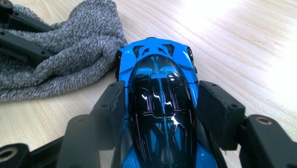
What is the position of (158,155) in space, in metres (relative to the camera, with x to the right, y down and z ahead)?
(0.005, 0.034, 0.073)

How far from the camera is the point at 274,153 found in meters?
0.048

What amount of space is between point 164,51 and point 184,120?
65 mm

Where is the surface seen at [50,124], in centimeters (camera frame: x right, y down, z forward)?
(-8.0, 3.3, 12.5)

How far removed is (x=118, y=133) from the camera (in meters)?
0.076

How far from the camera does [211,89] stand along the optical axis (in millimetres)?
79

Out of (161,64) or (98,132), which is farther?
(161,64)

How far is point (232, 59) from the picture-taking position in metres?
0.159

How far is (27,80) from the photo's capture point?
13.2 cm

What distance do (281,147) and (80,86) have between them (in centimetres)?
14.0

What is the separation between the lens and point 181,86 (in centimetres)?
8.9

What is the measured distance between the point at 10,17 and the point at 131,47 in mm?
100

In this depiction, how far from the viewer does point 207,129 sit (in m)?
0.082

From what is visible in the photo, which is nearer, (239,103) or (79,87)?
(239,103)

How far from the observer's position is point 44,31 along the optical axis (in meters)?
0.135

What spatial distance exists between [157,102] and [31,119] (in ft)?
0.376

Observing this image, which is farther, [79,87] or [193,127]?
[79,87]
